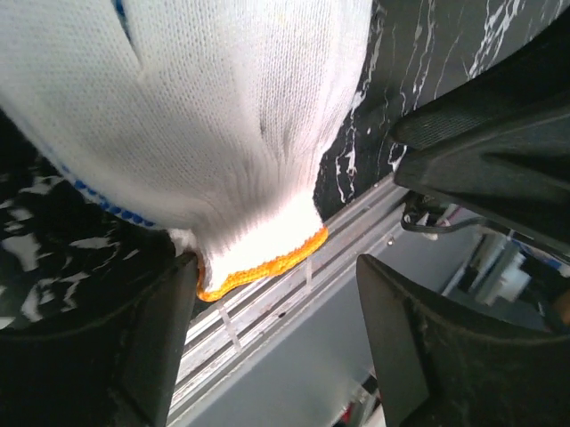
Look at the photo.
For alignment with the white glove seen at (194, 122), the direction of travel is left.
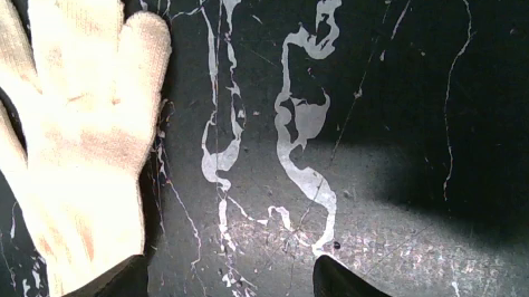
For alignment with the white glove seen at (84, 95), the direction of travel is left.
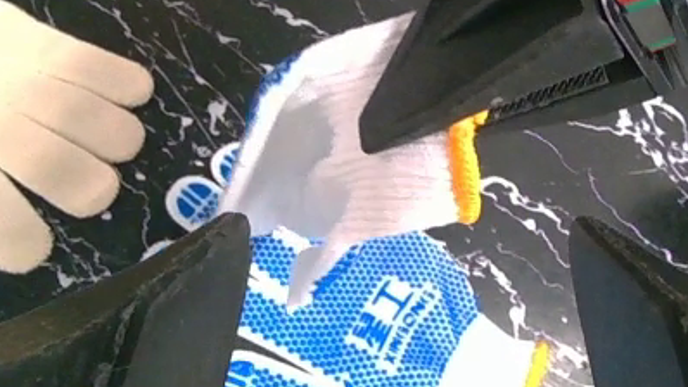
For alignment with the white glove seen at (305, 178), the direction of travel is left.
